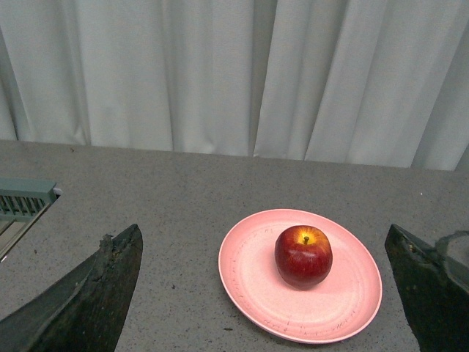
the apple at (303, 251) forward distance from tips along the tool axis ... 19.7 centimetres
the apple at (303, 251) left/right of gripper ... right
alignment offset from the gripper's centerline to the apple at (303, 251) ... right by 7.8 centimetres, down by 19.6 centimetres
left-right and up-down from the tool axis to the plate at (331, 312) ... right by 11.6 centimetres, down by 26.8 centimetres
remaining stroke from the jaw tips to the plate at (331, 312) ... 16.1 centimetres
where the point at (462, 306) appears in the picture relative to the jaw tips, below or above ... below
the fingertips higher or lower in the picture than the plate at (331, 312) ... higher
